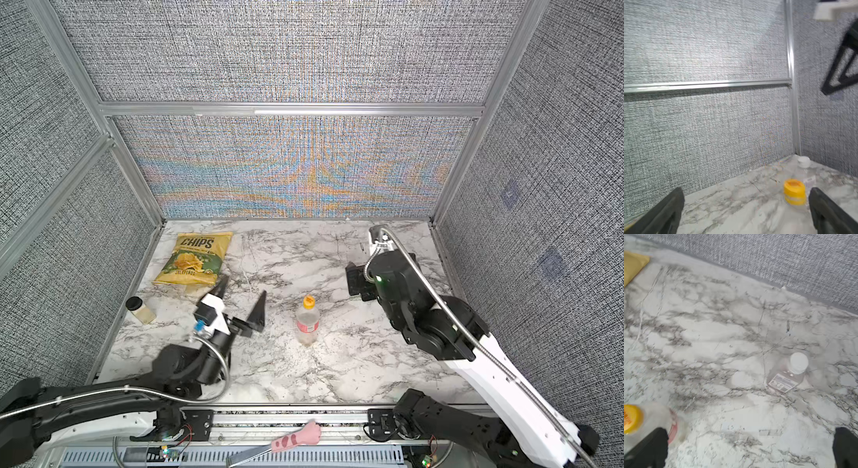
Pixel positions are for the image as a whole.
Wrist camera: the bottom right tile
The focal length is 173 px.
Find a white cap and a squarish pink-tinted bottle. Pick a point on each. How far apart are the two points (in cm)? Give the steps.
White cap: pixel (798, 361), depth ≈ 35.9 cm
Squarish pink-tinted bottle: pixel (786, 377), depth ≈ 38.3 cm
Gap in the image plane ≈ 4.1 cm
Depth gap = 38.3 − 35.9 = 2.4 cm
Total distance = √(gap in the image plane² + depth gap²) = √(4.1² + 2.4²) = 4.8 cm
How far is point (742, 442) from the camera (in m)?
0.416
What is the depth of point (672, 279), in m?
0.605
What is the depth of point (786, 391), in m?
0.454
